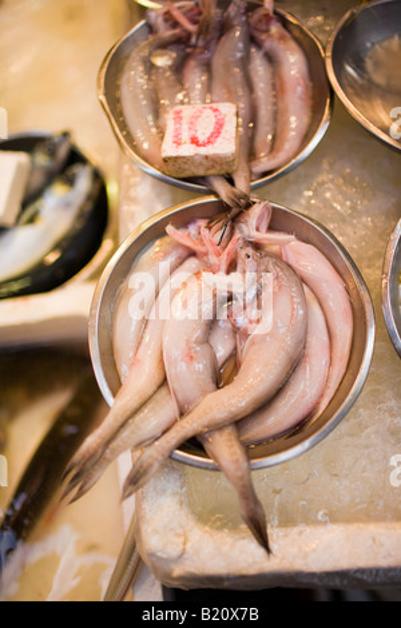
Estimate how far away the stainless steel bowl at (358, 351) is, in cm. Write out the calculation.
Opposite edges: (87, 332), (375, 332)
Actual span ~ 25.1 cm
Span in the image = 375 - 87 = 288 px
Focal length ~ 1010 px
Distance from the camera = focal length * actual span / span in the image = 1010 * 25.1 / 288 = 88.0 cm
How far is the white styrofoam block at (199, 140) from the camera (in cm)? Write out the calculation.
Opposite edges: (162, 141), (237, 141)
Actual span ~ 6.8 cm
Span in the image = 237 - 162 = 75 px
Distance from the camera = focal length * actual span / span in the image = 1010 * 6.8 / 75 = 91.6 cm
